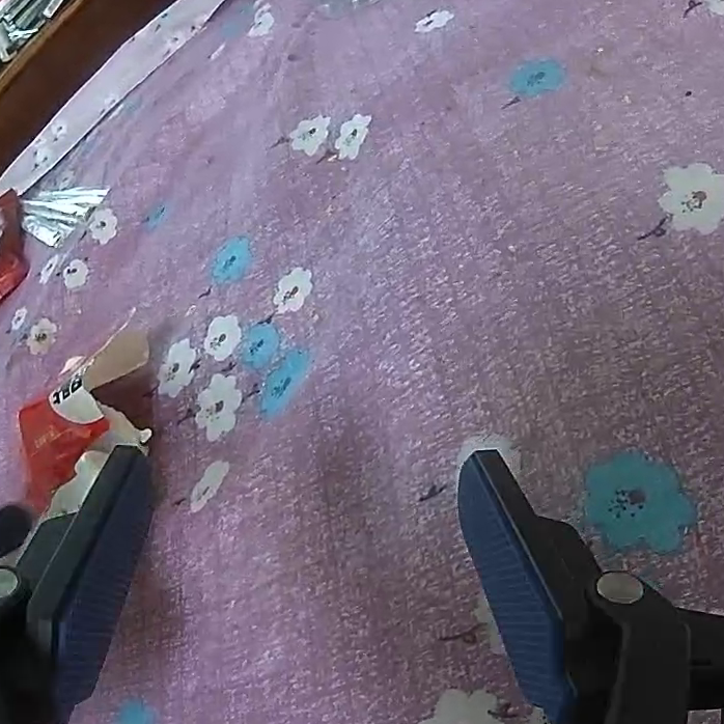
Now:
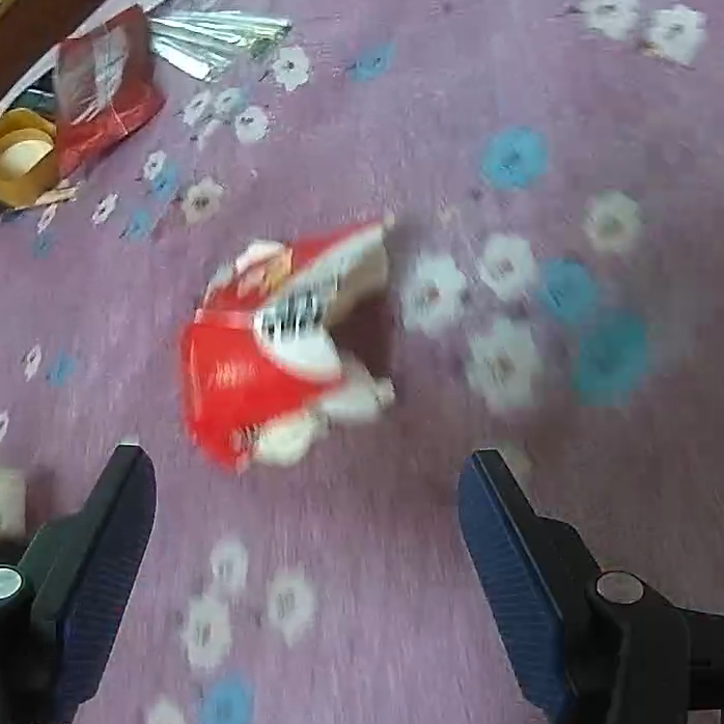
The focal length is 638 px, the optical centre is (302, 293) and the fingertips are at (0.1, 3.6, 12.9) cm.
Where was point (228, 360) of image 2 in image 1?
[40, 429]
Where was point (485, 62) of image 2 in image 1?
[227, 196]
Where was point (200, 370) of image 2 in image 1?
[21, 444]
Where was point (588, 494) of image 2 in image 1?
[265, 480]
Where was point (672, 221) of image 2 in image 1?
[330, 276]
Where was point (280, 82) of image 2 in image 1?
[95, 238]
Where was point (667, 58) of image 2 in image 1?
[343, 158]
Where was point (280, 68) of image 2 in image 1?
[95, 228]
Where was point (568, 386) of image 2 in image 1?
[256, 410]
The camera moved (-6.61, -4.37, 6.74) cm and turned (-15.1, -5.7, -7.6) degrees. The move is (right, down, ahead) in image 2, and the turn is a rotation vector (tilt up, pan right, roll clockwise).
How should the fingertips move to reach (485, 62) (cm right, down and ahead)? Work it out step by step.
Match in image 1: (227, 196)
Lens distortion: too large to triangulate
Depth ≈ 22.8 cm
Right of the camera ≈ 7.1 cm
Down from the camera ≈ -8.9 cm
From the fingertips = (right, down, depth) - fingertips = (7.1, -8.9, 22.8) - (0.1, 3.6, 12.9) = (7.0, -12.5, 9.9) cm
Between the fingers? no
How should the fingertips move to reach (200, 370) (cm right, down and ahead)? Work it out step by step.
Match in image 1: (21, 444)
Lens distortion: too large to triangulate
Depth ≈ 20.4 cm
Right of the camera = (x - centre x) · depth / focal length = (200 - 302) · 20.4 / 638 = -3.3 cm
Down from the camera = (y - centre y) · depth / focal length = (370 - 293) · 20.4 / 638 = 2.5 cm
From the fingertips = (right, down, depth) - fingertips = (-3.3, 2.5, 20.4) - (0.1, 3.6, 12.9) = (-3.4, -1.1, 7.5) cm
Between the fingers? no
